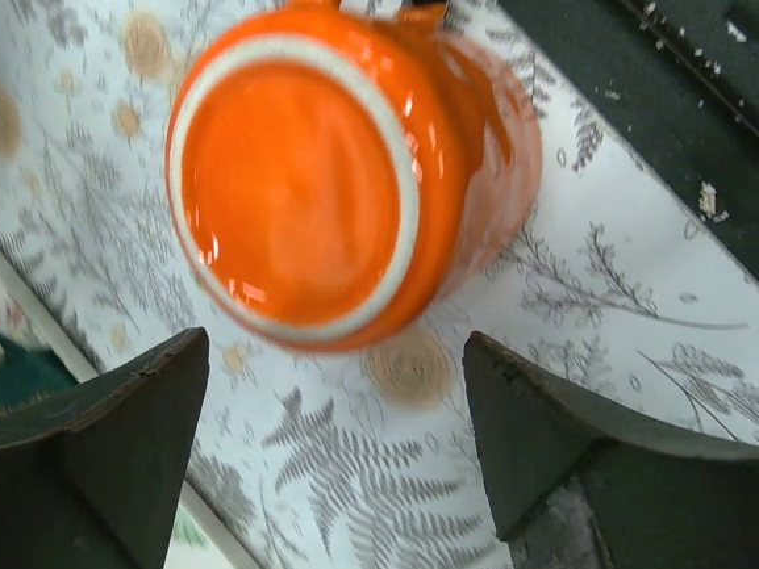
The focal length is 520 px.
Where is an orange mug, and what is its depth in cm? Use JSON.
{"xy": [354, 158], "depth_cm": 10.6}
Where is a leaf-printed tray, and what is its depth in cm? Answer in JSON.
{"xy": [208, 559], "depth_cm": 32.3}
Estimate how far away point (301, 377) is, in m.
0.246
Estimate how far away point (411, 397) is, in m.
0.218
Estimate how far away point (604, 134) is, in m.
0.156
